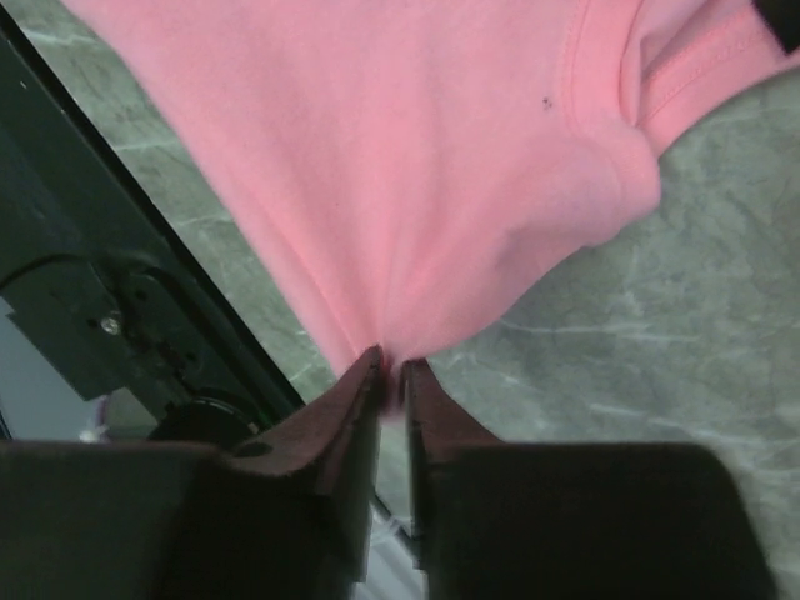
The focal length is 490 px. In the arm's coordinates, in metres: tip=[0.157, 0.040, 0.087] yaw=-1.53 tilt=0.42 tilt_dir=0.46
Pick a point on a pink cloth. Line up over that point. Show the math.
Pink cloth: at (409, 155)
Going straight down, the gripper lands at: (392, 358)
Gap right in the picture ≈ -0.007 m, ignoring height (the point only appears right of the landing spot because of the viewpoint)
Gap up in the picture ≈ 0.046 m
Picture right, in the arm's axes = (cos(yaw), sin(yaw)) = (cos(-1.53), sin(-1.53)) = (0.041, -0.999)
Picture up, in the arm's axes = (-sin(yaw), cos(yaw)) = (0.999, 0.041)
Move = gap right × picture right + gap up × picture up = -0.007 × (0.041, -0.999) + 0.046 × (0.999, 0.041) = (0.046, 0.009) m
Target = tip + move = (0.157, 0.040) + (0.046, 0.009) = (0.203, 0.049) m
Distance to move = √(0.046² + 0.009²) = 0.047 m
Already lined up (within 0.02 m)? 0.047 ≥ 0.02, so no
